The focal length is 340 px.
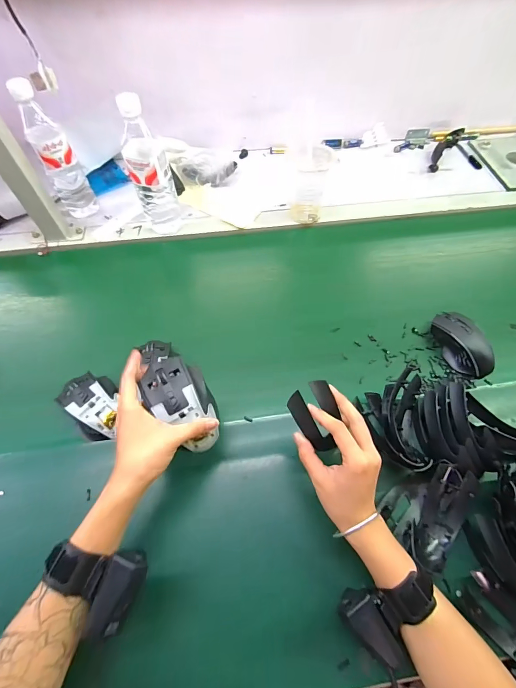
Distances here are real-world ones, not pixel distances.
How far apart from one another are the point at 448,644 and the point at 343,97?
97.4 centimetres

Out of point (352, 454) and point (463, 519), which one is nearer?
point (352, 454)

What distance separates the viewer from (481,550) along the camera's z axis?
369mm

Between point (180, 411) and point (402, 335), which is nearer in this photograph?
point (180, 411)

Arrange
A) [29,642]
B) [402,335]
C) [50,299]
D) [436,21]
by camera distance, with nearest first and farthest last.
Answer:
[29,642]
[402,335]
[50,299]
[436,21]

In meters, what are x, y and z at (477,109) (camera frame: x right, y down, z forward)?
(0.560, -0.593, 0.839)

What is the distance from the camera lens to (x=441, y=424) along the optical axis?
1.374 feet

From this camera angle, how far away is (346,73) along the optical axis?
0.741 metres

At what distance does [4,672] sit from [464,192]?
101.9 centimetres

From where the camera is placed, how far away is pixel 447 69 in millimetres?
772

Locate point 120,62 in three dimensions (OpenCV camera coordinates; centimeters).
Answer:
(-26.1, -54.0, 67.3)

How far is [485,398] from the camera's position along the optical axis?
1.612 feet

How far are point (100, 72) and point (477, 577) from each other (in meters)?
1.009

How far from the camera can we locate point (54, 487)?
1.509 ft

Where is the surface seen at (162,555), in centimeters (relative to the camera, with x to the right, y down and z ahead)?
(-11.3, 25.4, 40.1)

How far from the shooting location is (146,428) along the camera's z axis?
362 mm

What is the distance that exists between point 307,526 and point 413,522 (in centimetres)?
12.7

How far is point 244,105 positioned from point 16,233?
55.4 centimetres

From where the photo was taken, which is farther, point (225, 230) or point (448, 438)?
point (225, 230)

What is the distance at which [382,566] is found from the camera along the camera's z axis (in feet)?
1.082

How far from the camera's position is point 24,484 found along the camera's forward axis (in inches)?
17.94

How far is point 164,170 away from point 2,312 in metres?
0.375

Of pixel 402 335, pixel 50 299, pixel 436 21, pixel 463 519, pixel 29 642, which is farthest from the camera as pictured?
pixel 436 21
